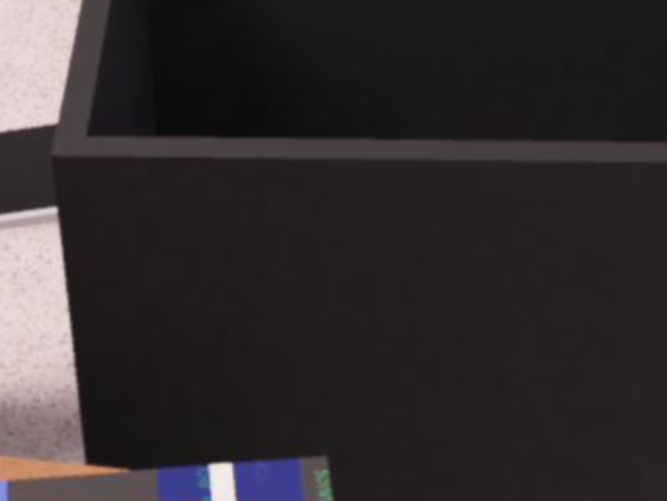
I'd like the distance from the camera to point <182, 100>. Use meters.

0.987 m

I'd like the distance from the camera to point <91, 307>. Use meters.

0.810 m

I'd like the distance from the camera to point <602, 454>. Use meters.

0.848 m

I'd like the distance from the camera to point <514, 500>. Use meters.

0.865 m

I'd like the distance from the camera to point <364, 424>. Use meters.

0.842 m

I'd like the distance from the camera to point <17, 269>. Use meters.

1.062 m

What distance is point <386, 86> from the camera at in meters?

0.979 m

